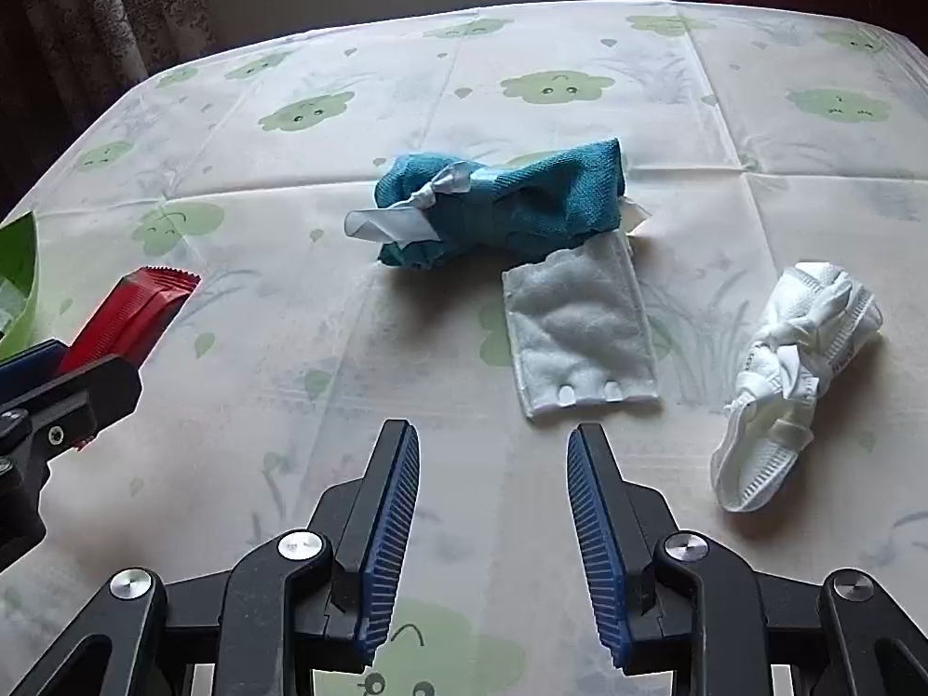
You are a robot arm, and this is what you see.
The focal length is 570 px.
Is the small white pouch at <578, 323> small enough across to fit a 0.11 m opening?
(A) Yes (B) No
A
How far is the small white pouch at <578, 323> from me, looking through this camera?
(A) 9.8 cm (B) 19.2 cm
B
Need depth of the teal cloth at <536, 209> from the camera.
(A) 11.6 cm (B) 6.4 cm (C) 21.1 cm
C
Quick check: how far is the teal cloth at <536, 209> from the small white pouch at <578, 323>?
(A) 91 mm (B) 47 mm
B
